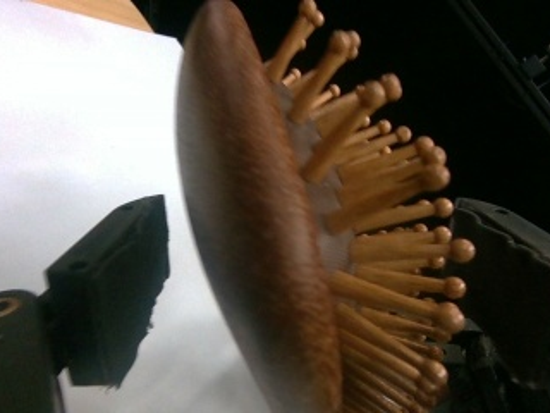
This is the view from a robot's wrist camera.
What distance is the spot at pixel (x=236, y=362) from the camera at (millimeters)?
266 millimeters.
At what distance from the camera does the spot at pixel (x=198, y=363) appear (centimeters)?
24.3 centimeters.
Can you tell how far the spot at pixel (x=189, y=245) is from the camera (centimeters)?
29.7 centimeters.
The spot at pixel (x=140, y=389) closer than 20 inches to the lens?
Yes.
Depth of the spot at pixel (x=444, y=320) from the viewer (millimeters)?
78 millimeters.
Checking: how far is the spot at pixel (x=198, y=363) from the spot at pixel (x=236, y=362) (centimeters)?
3.3 centimeters.
